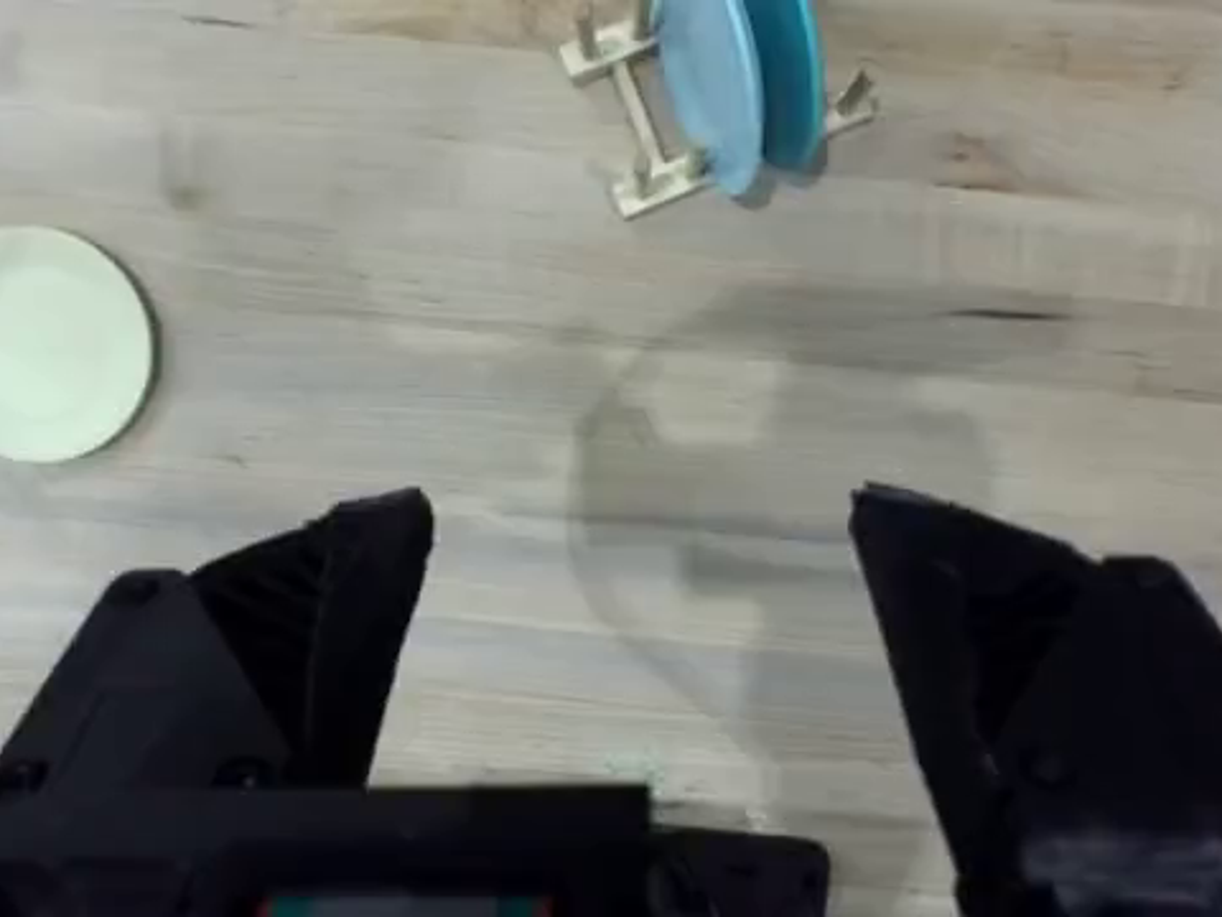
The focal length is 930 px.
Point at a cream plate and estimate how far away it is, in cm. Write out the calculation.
Location: (31, 322)
Edges: (34, 227), (34, 459)
Apparent span = 459 - 227 = 232 px
Actual span ≈ 11.5 cm
Distance = focal length × actual span / apparent span = 930 × 11.5 / 232 = 46.1 cm
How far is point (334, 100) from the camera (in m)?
0.450
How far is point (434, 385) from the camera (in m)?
0.461
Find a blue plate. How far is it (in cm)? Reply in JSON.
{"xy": [706, 36], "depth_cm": 37.6}
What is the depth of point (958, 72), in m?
0.445
